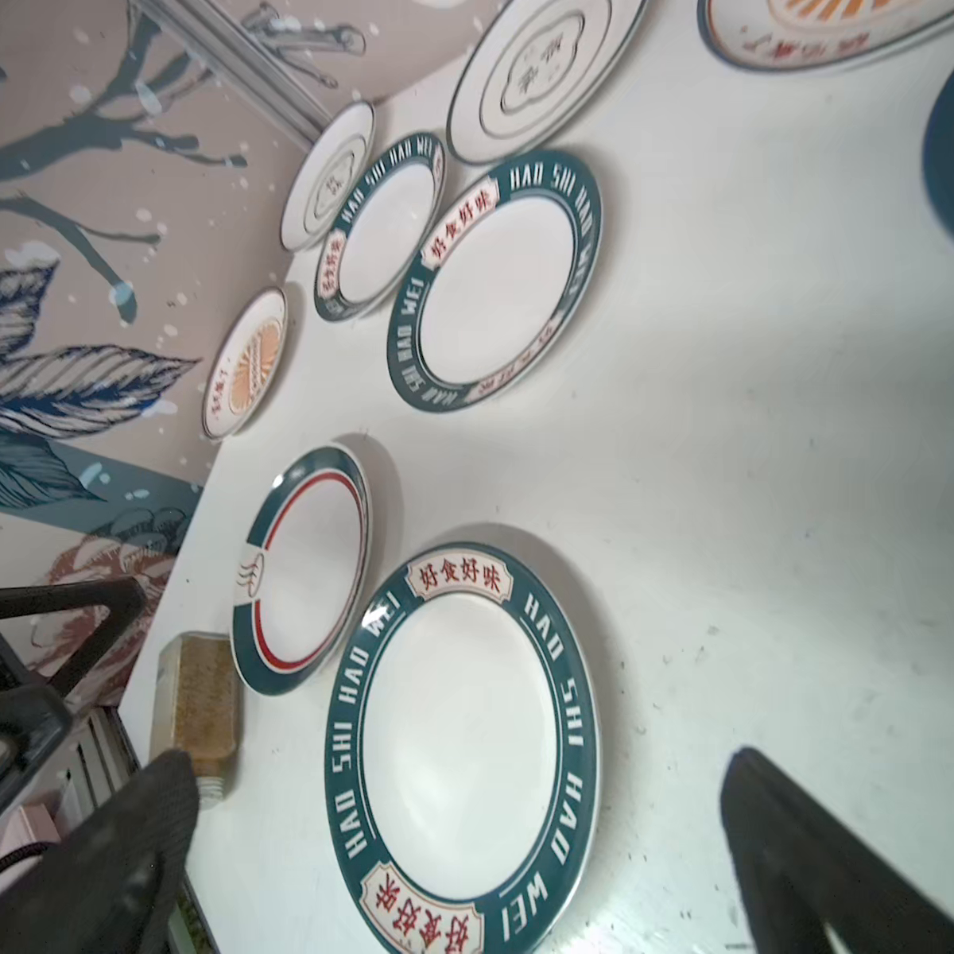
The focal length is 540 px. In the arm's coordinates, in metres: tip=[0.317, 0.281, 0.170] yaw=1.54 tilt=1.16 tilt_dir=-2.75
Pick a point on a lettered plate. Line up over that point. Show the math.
Lettered plate: pixel (459, 723)
Going straight down, the gripper lands at: (739, 784)
Error right in the image ~ -0.129 m
Error up in the image ~ 0.028 m
Image right, in the arm's axes = (cos(yaw), sin(yaw)) = (cos(1.54), sin(1.54)) = (0.031, 1.000)
Image up, in the arm's axes = (-sin(yaw), cos(yaw)) = (-1.000, 0.031)
Move = error right * image right + error up * image up = -0.129 * (0.031, 1.000) + 0.028 * (-1.000, 0.031) = (-0.032, -0.128) m
Goal = tip + move = (0.317, 0.281) + (-0.032, -0.128) = (0.285, 0.153) m
Length of the move = sqrt((-0.032)**2 + (-0.128)**2) = 0.132 m
Lined up before the move (within 0.02 m)? 0.132 >= 0.02, so no
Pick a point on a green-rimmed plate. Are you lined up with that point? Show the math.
Green-rimmed plate: pixel (502, 266)
Going straight down, the gripper lands at: (739, 784)
Error right in the image ~ -0.075 m
Error up in the image ~ 0.294 m
Image right, in the arm's axes = (cos(yaw), sin(yaw)) = (cos(1.54), sin(1.54)) = (0.031, 1.000)
Image up, in the arm's axes = (-sin(yaw), cos(yaw)) = (-1.000, 0.031)
Move = error right * image right + error up * image up = -0.075 * (0.031, 1.000) + 0.294 * (-1.000, 0.031) = (-0.296, -0.066) m
Goal = tip + move = (0.317, 0.281) + (-0.296, -0.066) = (0.021, 0.215) m
Length of the move = sqrt((-0.296)**2 + (-0.066)**2) = 0.303 m
Lined up (within 0.02 m)? 0.303 >= 0.02, so no
